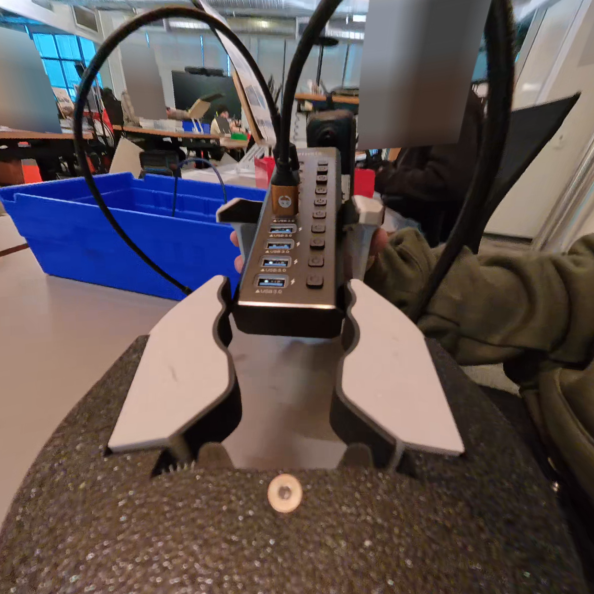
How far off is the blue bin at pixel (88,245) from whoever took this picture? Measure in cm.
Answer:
30.0 cm
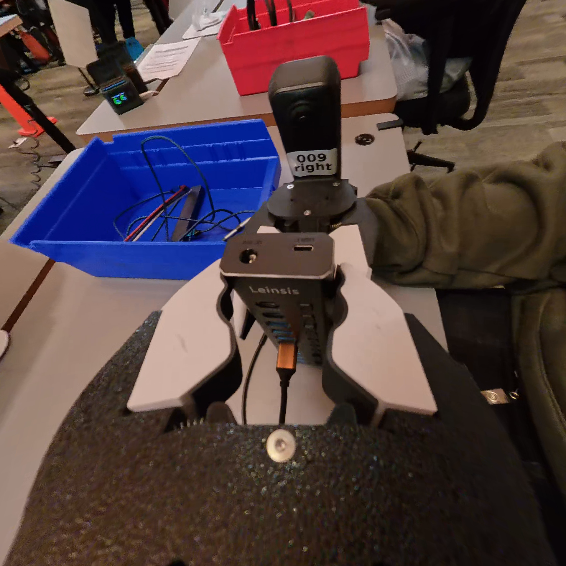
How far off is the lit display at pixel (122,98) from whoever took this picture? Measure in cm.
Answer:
58.8 cm
